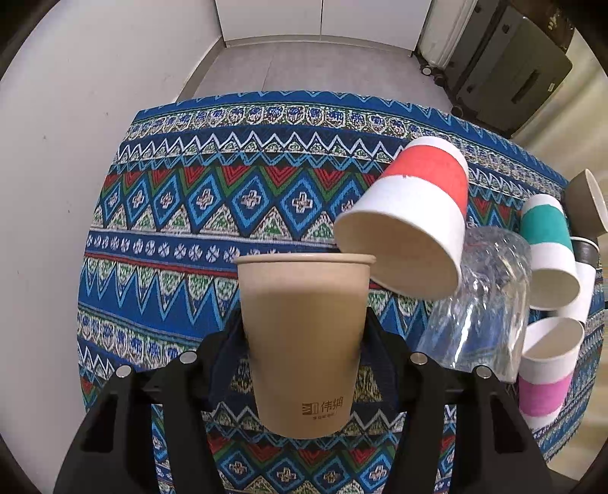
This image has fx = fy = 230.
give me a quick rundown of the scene A black gripper is around a plain tan paper cup above a table covered in a blue patterned cloth. Several more cups, mostly paper with coloured bands plus a clear one, are grouped on the right. A pale wall is on the left, and a dark suitcase stands on the floor at the top right.
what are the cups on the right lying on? A patterned cloth
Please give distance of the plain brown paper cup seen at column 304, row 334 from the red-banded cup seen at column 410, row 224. approximately 60 millimetres
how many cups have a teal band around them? Just one
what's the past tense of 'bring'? The past tense of 'bring' is 'brought'.
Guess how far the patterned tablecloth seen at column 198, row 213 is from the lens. approximately 162 millimetres
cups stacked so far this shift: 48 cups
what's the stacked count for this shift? 48 cups have been stacked so far this shift.
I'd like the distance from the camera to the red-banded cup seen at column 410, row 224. approximately 88 millimetres
